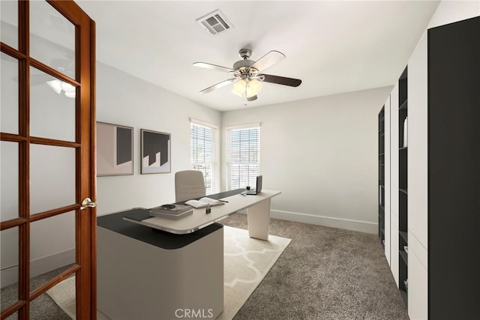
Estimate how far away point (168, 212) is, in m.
1.639
